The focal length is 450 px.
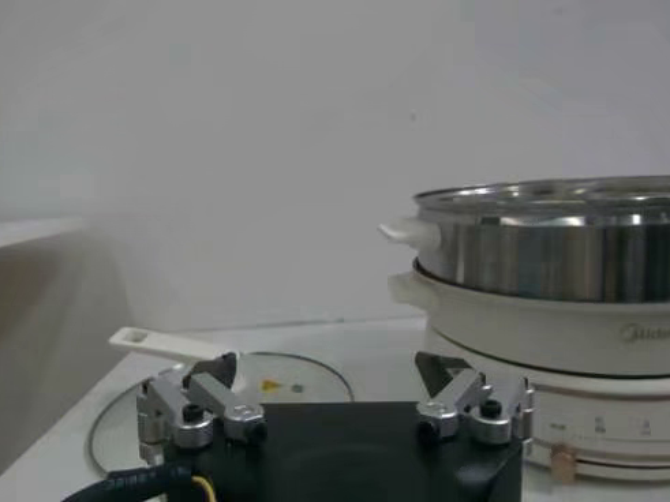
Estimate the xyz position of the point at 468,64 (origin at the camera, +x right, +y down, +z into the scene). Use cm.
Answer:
(19.8, -27.7, 68.3)

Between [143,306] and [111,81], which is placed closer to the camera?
[111,81]

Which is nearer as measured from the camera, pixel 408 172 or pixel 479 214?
pixel 479 214

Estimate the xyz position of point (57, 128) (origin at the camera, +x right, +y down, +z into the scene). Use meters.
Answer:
(-0.434, -0.191, 0.670)

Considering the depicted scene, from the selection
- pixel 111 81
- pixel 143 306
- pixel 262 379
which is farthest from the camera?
pixel 143 306

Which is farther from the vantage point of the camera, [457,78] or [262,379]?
[457,78]

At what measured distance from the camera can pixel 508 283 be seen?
1.151 ft

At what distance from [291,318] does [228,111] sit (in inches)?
13.67

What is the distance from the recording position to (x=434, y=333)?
0.422m

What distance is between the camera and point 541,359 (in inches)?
13.92

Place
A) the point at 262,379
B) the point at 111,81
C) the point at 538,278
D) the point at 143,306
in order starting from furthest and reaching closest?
the point at 143,306
the point at 111,81
the point at 262,379
the point at 538,278

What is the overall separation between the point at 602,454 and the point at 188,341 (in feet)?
1.281

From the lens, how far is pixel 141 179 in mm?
693

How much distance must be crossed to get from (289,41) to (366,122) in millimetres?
164

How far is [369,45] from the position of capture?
26.40 inches

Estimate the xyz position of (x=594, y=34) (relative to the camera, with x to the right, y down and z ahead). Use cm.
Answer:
(38.0, -31.7, 68.3)

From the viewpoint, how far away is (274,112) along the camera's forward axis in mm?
683

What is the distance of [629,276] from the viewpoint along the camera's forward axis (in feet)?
1.035

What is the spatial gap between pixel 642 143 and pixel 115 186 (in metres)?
0.825

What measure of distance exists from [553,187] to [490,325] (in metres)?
0.263

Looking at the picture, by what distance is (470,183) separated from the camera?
718mm

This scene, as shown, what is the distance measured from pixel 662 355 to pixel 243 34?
0.631 meters

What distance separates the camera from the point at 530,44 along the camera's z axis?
681 mm
